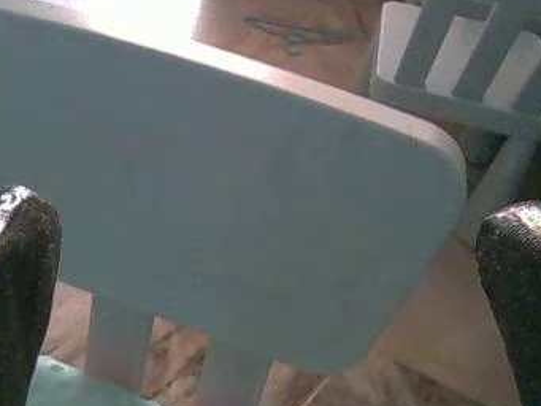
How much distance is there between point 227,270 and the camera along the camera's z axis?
1.393ft

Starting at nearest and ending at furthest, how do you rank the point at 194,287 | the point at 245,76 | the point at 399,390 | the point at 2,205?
the point at 2,205 → the point at 245,76 → the point at 194,287 → the point at 399,390

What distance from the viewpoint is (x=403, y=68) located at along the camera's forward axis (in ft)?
3.417

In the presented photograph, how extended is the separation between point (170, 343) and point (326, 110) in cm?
72.3

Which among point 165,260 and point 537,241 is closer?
point 537,241

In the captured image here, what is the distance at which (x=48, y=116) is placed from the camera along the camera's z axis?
397 millimetres

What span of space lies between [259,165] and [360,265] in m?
0.087

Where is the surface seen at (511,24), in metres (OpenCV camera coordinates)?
(0.344, -0.256, 0.955)

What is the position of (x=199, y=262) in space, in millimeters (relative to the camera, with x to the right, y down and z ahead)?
(-47, 40, 427)

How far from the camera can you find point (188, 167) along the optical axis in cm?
39.2

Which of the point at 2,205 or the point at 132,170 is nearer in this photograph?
the point at 2,205

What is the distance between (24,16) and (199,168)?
13.7 cm

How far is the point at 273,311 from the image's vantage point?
0.435m

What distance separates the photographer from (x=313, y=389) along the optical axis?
99.7 centimetres

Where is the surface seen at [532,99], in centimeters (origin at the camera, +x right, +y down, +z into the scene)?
(40.7, -16.2, 104.5)

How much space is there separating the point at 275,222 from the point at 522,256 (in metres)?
0.305

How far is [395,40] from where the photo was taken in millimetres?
1156

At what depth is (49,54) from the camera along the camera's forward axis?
377 mm

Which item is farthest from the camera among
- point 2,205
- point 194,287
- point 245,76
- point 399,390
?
point 399,390

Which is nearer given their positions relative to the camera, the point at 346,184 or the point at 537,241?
the point at 537,241

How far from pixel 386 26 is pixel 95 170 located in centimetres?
90.0

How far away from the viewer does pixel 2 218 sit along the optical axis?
0.082 metres

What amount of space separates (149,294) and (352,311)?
0.142 meters
